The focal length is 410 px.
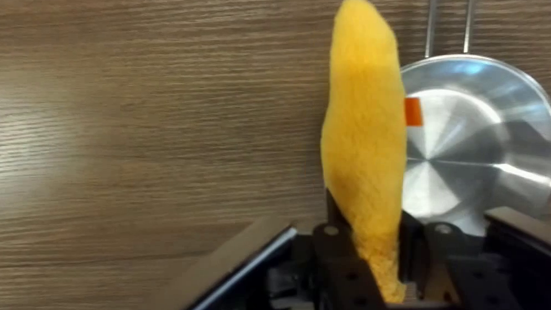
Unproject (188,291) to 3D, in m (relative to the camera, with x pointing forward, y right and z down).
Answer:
(0.094, -0.020, 0.032)

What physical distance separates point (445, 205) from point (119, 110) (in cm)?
22.4

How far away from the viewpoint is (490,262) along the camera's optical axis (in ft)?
0.35

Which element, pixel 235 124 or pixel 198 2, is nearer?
pixel 198 2

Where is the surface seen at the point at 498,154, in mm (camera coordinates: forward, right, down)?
(251, 141, 0)

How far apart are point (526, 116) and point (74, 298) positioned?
0.35 m

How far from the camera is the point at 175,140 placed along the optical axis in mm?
274

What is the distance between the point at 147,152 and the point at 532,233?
23.2 centimetres

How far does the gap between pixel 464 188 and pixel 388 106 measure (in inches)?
6.04

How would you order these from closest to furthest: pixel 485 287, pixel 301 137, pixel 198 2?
pixel 485 287 < pixel 198 2 < pixel 301 137

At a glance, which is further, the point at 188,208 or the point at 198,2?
the point at 188,208

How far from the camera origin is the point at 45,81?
26.6cm

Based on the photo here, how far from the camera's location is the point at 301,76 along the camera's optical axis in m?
0.25

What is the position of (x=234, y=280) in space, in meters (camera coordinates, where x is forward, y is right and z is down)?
(0.100, -0.010, 0.031)

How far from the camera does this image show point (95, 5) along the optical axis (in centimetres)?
24.7

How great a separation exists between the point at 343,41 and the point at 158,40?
0.14 metres

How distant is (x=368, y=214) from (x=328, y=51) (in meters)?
0.14

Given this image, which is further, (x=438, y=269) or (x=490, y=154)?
(x=490, y=154)

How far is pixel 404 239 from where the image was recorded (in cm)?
13.0

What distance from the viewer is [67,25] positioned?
0.829ft

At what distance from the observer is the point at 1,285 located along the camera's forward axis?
32.5 centimetres

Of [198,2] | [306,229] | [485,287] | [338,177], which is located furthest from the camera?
[306,229]

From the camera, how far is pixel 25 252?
0.31 meters
